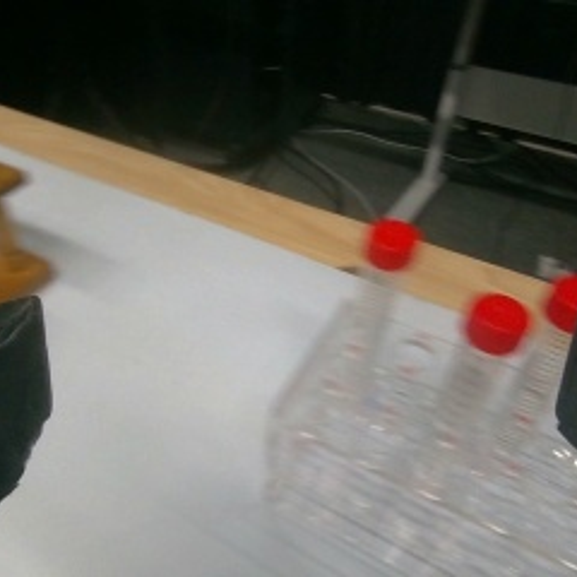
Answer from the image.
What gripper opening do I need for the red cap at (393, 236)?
17mm
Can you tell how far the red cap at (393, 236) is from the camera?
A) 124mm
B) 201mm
B)
